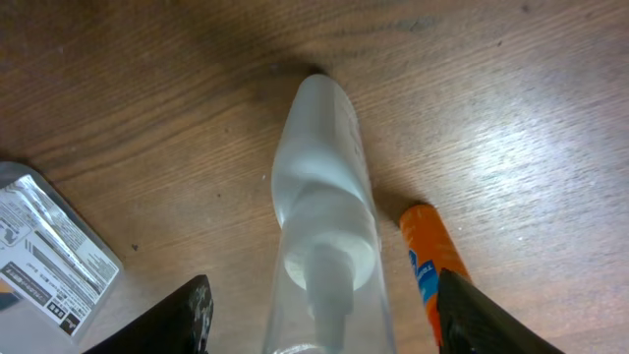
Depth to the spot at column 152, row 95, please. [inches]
7.3 inches.
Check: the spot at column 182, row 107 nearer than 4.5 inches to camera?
No.
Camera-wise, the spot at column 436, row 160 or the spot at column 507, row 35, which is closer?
The spot at column 507, row 35.
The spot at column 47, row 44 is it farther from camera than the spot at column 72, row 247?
No.
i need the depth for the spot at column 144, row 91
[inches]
7.2 inches.
